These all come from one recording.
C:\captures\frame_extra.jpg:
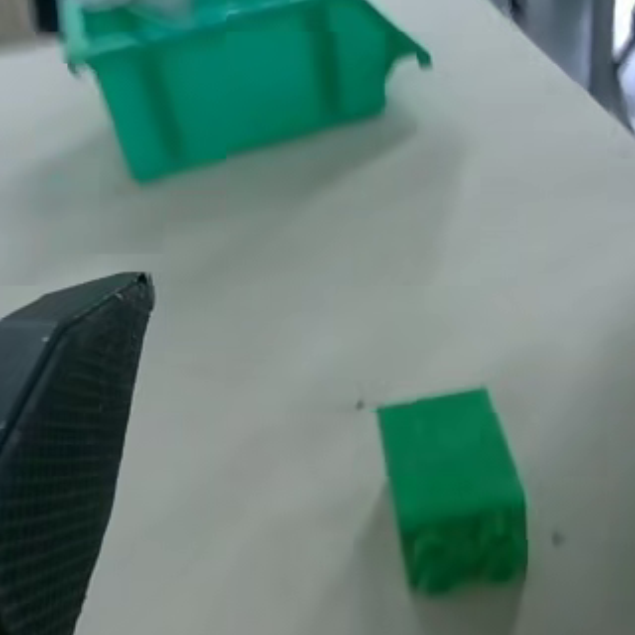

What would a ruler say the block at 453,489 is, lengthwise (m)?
0.051 meters
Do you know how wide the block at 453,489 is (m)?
0.032 meters
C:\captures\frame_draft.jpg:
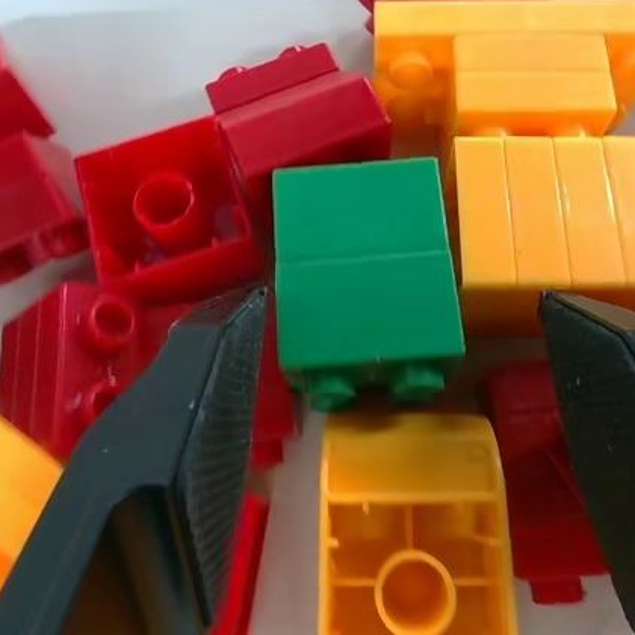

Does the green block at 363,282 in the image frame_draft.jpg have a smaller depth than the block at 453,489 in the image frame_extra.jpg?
yes
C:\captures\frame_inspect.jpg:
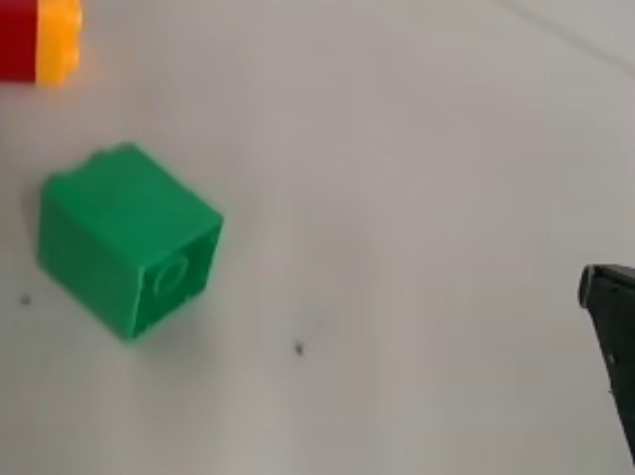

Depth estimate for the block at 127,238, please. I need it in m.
0.224 meters
